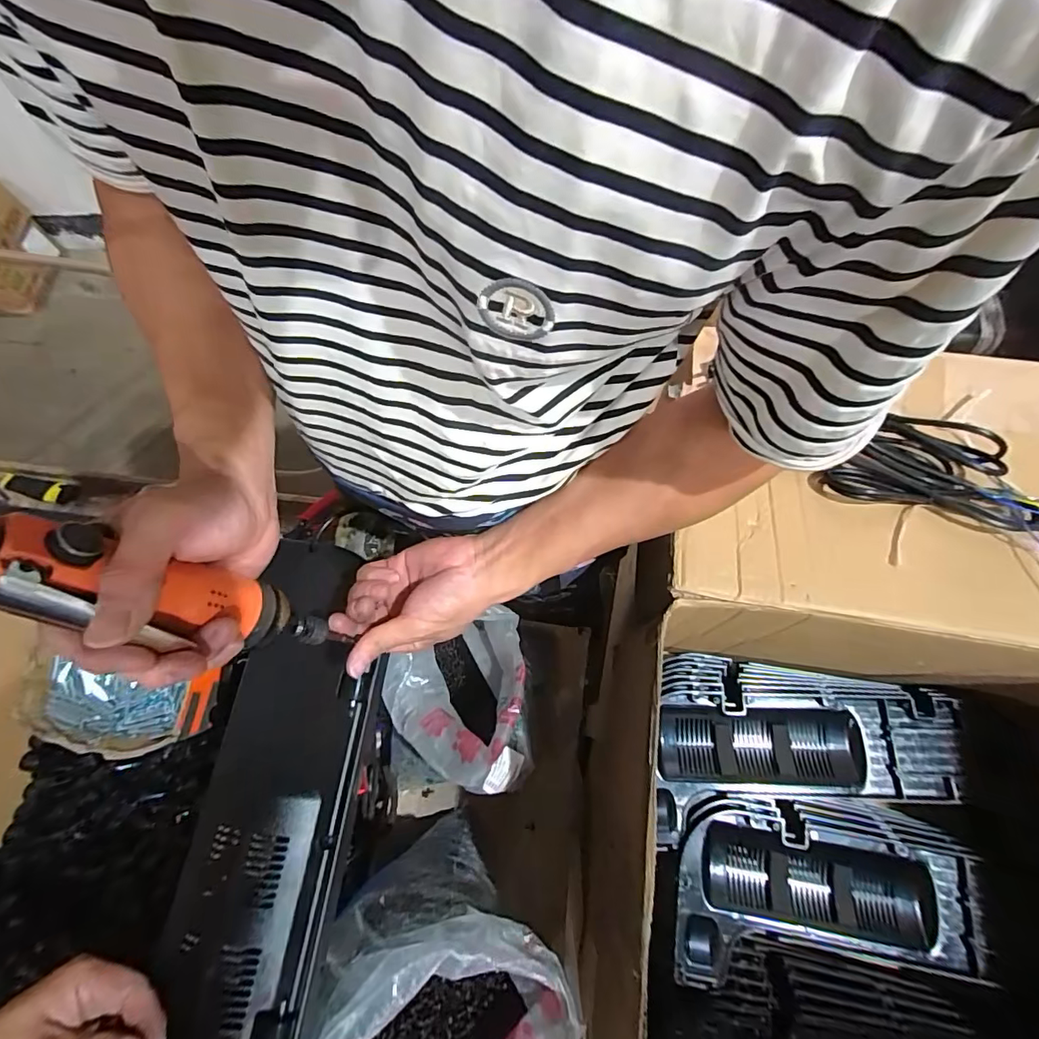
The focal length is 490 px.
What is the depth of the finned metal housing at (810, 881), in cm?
56.2
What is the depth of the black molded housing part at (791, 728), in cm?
62.1
